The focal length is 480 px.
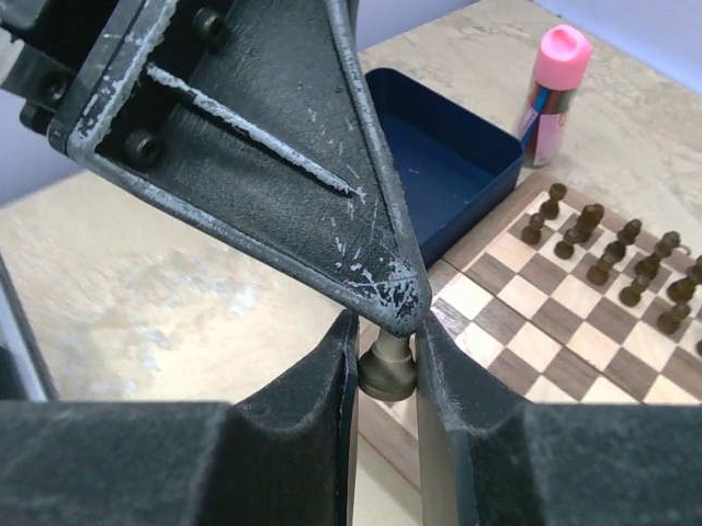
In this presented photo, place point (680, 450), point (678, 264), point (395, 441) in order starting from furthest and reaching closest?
point (678, 264), point (395, 441), point (680, 450)

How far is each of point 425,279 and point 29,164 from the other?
1.708ft

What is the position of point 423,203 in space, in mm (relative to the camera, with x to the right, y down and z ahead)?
(69, -56, 443)

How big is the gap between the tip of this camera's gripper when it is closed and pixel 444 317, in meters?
0.209

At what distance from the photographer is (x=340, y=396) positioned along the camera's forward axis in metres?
0.081

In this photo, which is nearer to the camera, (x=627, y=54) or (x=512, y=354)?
(x=512, y=354)

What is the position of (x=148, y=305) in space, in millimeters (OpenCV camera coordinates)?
(-163, 34, 400)

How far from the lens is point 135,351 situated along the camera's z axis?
37.8 centimetres

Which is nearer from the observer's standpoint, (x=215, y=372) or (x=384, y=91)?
(x=215, y=372)

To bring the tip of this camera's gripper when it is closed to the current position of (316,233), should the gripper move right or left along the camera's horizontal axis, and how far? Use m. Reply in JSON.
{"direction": "left", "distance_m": 0.019}

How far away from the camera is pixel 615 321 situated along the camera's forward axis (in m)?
0.338

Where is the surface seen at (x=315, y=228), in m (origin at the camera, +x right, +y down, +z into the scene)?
(-0.008, -0.008, 0.109)

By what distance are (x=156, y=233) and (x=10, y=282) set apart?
123mm

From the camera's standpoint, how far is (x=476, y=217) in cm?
38.6

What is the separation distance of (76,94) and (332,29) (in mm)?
53

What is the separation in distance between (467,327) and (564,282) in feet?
0.292

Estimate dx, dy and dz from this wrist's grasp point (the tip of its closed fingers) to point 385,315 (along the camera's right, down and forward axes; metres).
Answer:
(-0.004, -0.006, -0.040)

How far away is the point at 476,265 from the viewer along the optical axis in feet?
1.219

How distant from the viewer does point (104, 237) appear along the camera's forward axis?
0.444 meters

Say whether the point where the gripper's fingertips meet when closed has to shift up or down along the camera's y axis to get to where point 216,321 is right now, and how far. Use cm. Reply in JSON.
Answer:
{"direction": "down", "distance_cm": 2.9}

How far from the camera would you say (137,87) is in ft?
0.325

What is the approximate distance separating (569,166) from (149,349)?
419 millimetres

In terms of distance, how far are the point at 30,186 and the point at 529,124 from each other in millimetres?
499

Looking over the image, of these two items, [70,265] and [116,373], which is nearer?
[116,373]

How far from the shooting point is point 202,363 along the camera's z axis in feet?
1.208

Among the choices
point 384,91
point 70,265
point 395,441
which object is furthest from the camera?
point 384,91

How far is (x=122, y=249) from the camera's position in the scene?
0.435 meters
